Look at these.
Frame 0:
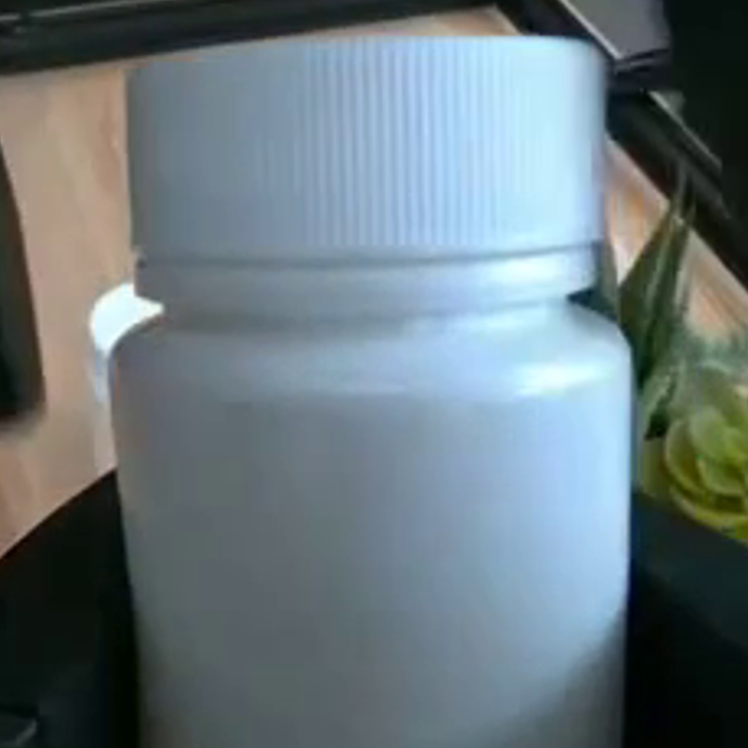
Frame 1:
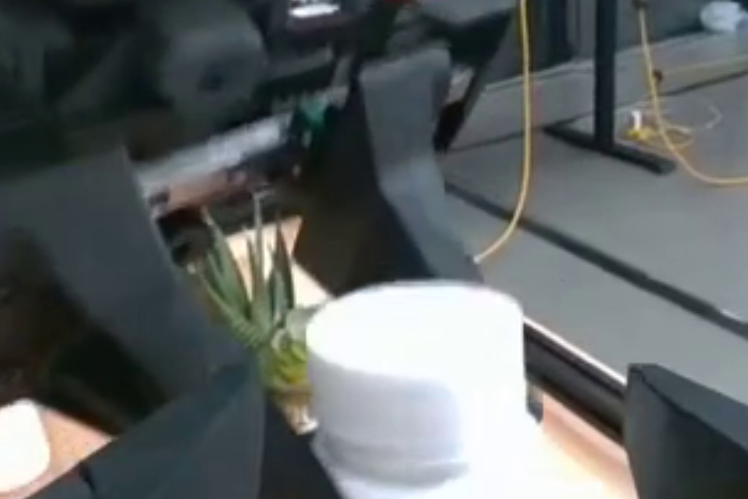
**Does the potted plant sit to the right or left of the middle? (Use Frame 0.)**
right

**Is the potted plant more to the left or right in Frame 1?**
left

